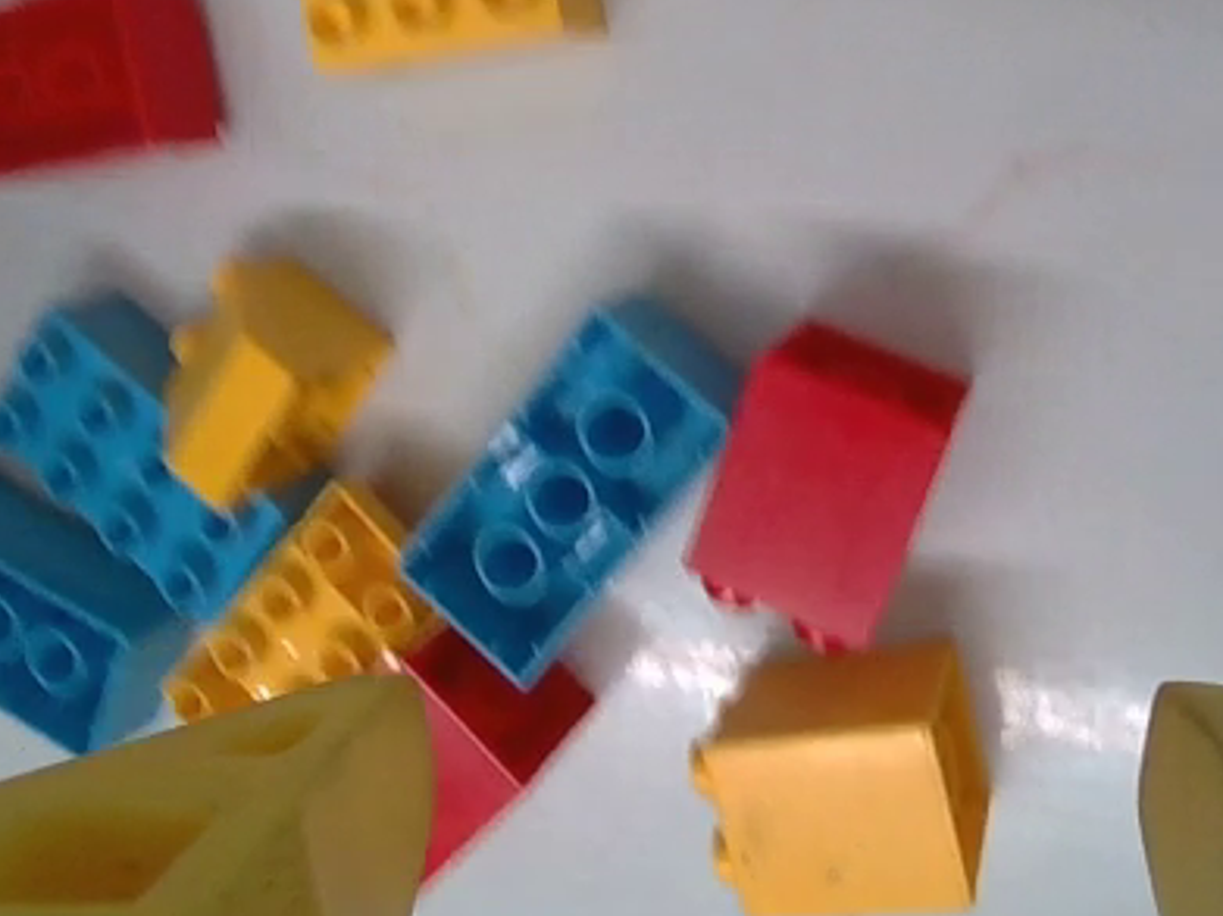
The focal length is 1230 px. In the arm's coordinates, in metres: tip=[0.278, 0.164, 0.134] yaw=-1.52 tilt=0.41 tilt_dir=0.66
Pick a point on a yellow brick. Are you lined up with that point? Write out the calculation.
Yellow brick: at (839, 786)
Where the gripper would land: (934, 451)
Offset right in the picture ≈ -0.014 m
Offset up in the picture ≈ -0.055 m
Picture right, in the arm's axes = (cos(yaw), sin(yaw)) = (cos(-1.52), sin(-1.52)) = (0.051, -0.999)
Picture up, in the arm's axes = (-sin(yaw), cos(yaw)) = (0.999, 0.051)
Move = offset right × picture right + offset up × picture up = -0.014 × (0.051, -0.999) + (-0.055) × (0.999, 0.051) = (-0.056, 0.011) m
Goal = tip + move = (0.278, 0.164) + (-0.056, 0.011) = (0.222, 0.175) m
Distance to move = √((-0.056)² + 0.011²) = 0.057 m
Lined up (within 0.02 m)? 0.057 ≥ 0.02, so no
